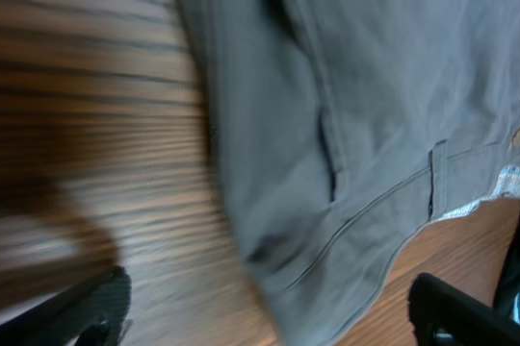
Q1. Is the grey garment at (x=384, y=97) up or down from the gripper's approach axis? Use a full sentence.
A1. In the end effector's frame, the vertical direction toward the grey garment at (x=384, y=97) is up.

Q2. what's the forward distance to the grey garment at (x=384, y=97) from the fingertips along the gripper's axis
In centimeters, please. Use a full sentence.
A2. The remaining forward travel before the fingers are even with the grey garment is 7.1 centimetres.

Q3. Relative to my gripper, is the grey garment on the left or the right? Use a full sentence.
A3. With the gripper as reference, the grey garment sits to the right.

